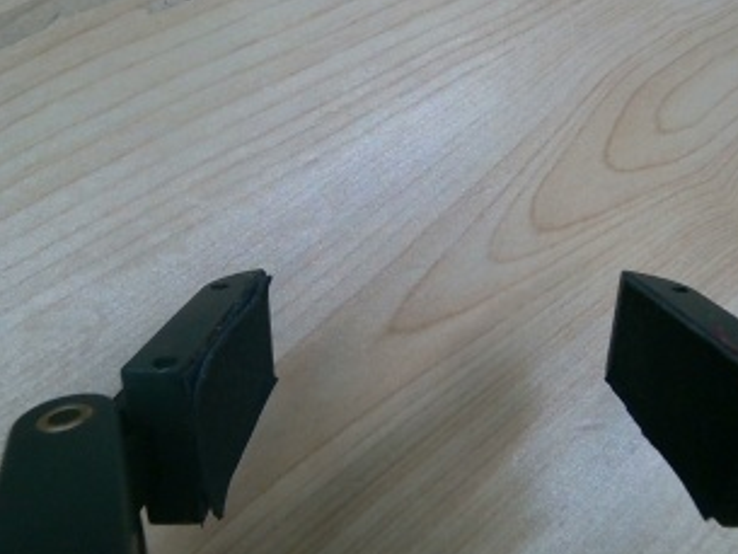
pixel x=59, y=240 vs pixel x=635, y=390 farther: Pixel x=59, y=240.
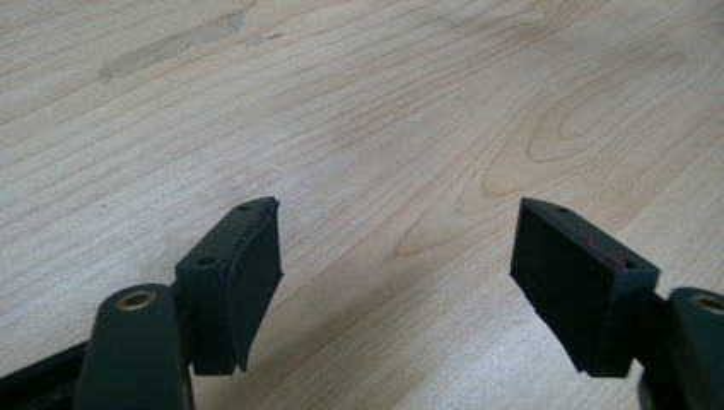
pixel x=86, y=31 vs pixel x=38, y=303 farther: Pixel x=86, y=31.
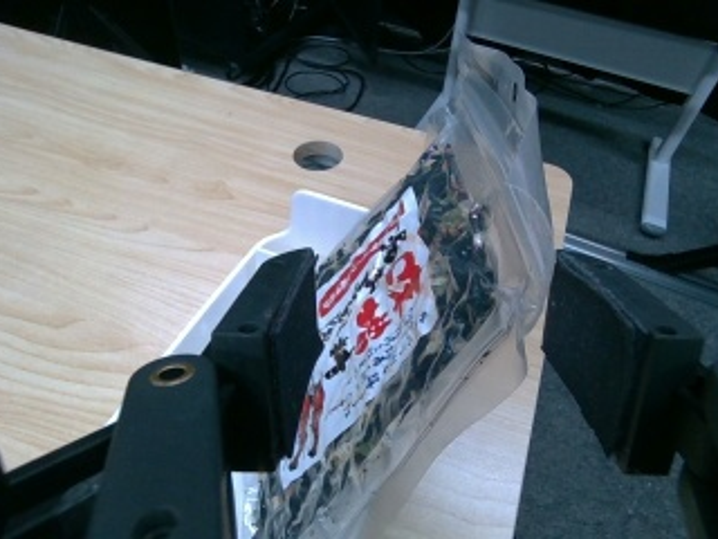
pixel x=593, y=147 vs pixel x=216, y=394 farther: Pixel x=593, y=147.
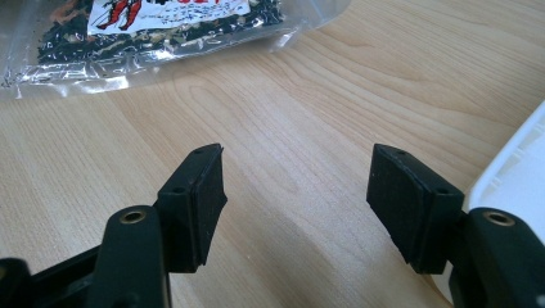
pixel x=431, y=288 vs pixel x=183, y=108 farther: Pixel x=183, y=108.
